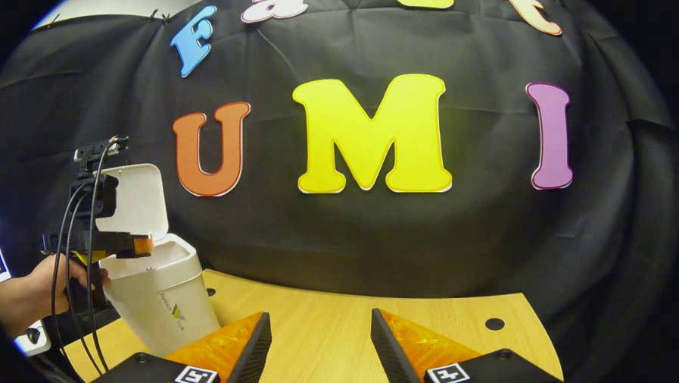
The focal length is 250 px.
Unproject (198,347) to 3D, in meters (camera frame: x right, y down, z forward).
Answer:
(-0.070, 0.089, 0.082)

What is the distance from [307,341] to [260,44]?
0.910 metres

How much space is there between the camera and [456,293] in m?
0.567

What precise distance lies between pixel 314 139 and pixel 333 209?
0.639ft

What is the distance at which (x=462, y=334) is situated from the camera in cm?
42.4

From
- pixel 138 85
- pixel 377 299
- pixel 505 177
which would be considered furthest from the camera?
pixel 138 85

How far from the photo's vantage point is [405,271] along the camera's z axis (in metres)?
0.576

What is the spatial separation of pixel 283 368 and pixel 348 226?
15.79 inches

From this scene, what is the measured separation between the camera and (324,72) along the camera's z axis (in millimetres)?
538

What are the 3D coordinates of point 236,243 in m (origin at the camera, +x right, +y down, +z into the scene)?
(-0.307, 0.172, 0.660)

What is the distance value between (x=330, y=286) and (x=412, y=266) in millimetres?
243

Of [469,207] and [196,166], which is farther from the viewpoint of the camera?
[196,166]

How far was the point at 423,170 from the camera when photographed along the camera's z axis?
505mm

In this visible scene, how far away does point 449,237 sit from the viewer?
0.518 metres

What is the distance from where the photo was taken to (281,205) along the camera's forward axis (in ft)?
1.987

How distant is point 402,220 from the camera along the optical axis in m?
0.536

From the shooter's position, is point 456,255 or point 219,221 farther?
point 219,221
